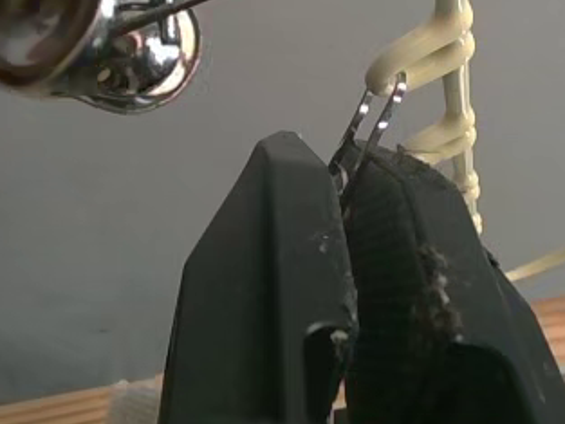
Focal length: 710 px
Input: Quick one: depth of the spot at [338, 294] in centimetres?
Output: 6.8cm
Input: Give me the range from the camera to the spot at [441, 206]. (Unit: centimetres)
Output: 7.9cm
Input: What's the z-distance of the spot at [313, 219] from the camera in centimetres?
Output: 7.4cm
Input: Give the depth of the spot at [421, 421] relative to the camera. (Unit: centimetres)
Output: 6.8cm
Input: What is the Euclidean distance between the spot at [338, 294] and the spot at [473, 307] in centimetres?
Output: 1.3cm
